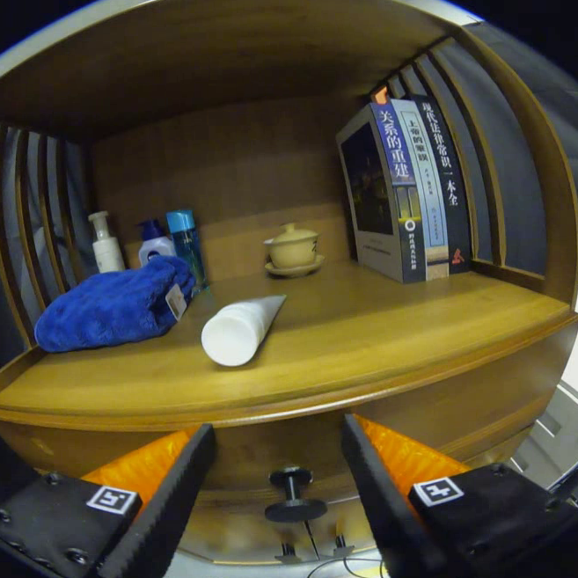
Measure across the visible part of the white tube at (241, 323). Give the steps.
Physical span ≈ 3.7 cm
Edges: (219, 310), (265, 338)
Span in the image = √((265 − 219)² + (338 − 310)²) = 54 px
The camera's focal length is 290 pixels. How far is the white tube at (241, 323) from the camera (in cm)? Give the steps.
Distance from the camera = focal length × physical span / span in the image = 290 × 3.7 / 54 = 19.9 cm
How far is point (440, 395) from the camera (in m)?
0.150
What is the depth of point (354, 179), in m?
0.365
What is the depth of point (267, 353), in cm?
20.8
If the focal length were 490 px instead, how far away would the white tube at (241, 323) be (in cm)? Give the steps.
Distance from the camera = focal length × physical span / span in the image = 490 × 3.7 / 54 = 33.6 cm
